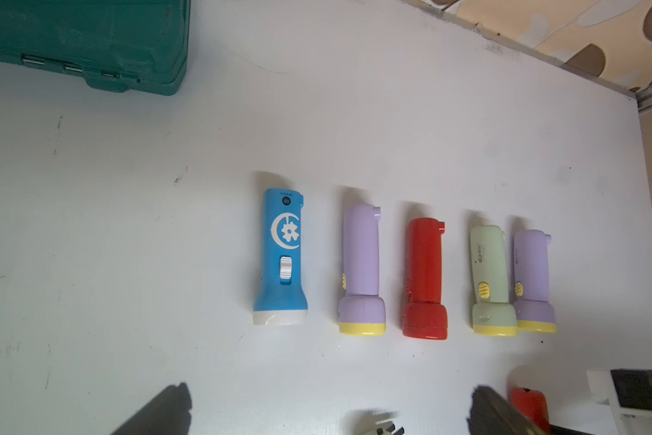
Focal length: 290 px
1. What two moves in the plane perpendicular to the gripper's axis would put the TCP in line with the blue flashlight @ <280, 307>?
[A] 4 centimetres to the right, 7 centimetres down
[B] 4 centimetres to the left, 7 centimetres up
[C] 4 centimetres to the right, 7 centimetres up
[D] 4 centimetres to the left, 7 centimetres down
[D] 4 centimetres to the left, 7 centimetres down
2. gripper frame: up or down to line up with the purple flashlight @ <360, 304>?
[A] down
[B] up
[A] down
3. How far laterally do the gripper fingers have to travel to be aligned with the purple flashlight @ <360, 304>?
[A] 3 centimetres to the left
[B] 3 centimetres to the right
[B] 3 centimetres to the right
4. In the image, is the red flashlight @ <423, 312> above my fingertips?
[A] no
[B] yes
[B] yes
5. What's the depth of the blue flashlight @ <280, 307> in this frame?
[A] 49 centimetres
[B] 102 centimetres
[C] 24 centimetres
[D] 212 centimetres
[C] 24 centimetres
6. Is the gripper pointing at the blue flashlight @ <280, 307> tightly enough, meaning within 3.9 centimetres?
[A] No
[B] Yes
[A] No
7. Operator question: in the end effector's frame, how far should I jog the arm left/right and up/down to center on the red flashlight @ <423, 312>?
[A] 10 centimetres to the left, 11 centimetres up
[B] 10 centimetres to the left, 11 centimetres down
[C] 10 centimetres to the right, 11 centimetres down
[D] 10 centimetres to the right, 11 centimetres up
[C] 10 centimetres to the right, 11 centimetres down
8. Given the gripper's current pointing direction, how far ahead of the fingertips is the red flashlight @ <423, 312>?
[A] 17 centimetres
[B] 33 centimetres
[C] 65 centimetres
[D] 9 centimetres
[A] 17 centimetres
